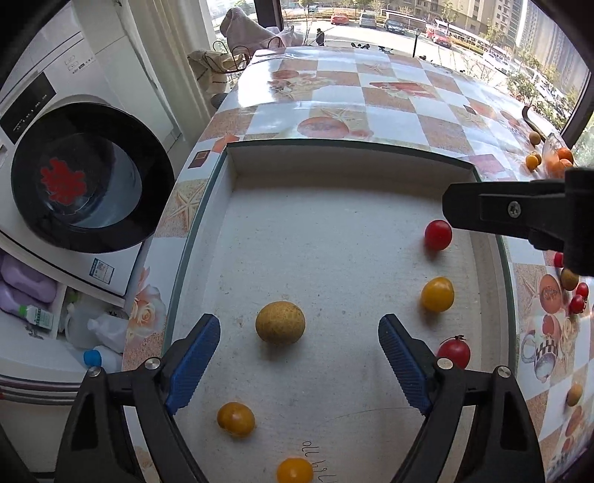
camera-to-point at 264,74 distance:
11.4 in
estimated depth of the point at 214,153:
8.3 in
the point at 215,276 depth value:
6.1 in
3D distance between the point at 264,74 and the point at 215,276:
13.3 in
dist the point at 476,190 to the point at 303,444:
6.3 in
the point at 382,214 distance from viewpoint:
6.4 in
